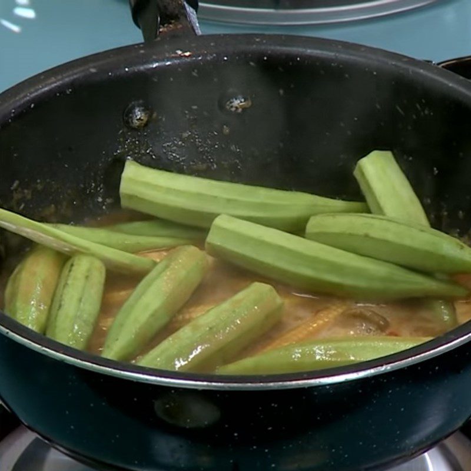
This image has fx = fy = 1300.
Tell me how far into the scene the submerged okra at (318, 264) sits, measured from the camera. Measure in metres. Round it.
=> 0.59
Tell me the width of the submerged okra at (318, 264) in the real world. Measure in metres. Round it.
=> 0.02
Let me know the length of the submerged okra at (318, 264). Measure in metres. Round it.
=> 0.12
